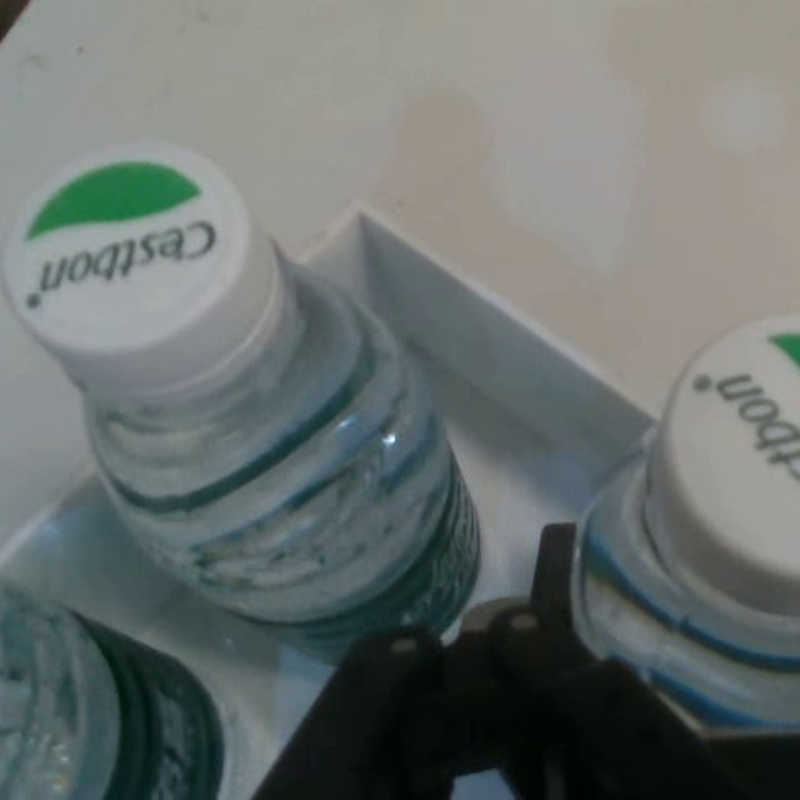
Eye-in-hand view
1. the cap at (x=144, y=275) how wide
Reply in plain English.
Around 31 millimeters, I'd say.
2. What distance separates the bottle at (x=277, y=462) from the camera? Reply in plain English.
It's roughly 163 millimeters from the lens.
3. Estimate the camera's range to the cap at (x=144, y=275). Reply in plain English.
Close to 129 millimeters.
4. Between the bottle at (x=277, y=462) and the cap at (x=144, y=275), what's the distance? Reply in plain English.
About 44 millimeters.
